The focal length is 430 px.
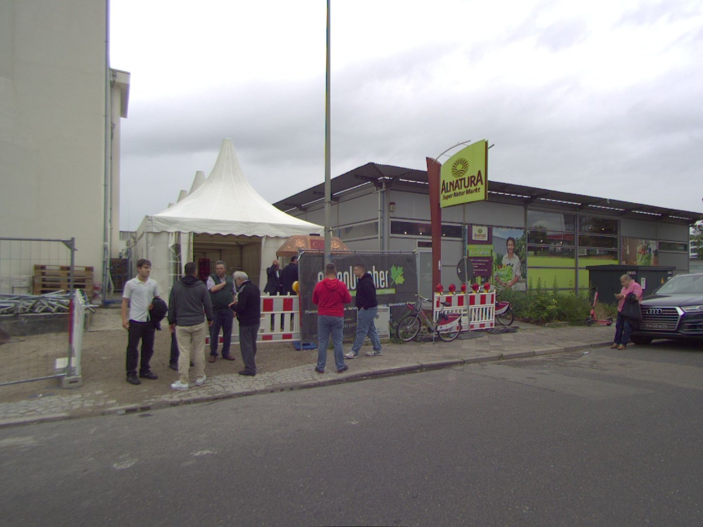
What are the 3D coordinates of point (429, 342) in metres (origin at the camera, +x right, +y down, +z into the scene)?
(1.74, 1.69, 9.62)

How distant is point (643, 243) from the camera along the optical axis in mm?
24457

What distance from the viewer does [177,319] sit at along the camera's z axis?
6290 millimetres

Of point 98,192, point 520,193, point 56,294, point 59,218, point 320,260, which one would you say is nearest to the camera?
point 320,260

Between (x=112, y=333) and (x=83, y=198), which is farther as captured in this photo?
(x=83, y=198)

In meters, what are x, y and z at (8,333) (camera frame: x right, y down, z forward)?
(-7.01, 1.38, 9.04)

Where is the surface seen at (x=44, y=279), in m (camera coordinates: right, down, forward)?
(-7.59, 0.40, 10.91)

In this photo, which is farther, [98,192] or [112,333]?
[98,192]

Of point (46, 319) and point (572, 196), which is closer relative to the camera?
point (46, 319)

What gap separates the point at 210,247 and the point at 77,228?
14.6 m

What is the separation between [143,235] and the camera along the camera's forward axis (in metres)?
10.8

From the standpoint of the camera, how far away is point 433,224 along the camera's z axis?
47.2 feet

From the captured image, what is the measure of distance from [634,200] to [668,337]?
13444mm

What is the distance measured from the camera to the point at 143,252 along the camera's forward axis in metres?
10.8

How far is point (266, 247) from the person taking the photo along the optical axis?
1236cm

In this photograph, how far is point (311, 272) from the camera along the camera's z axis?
891cm

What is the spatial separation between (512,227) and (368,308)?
1326cm

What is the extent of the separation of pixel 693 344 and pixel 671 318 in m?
1.08

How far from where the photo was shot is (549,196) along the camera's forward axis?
20120 mm

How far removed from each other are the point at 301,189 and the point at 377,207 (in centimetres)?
463

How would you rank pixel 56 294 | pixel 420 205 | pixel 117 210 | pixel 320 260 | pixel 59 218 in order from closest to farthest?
pixel 320 260, pixel 56 294, pixel 59 218, pixel 420 205, pixel 117 210

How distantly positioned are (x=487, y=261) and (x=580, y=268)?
664cm

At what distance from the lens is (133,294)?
21.2 ft
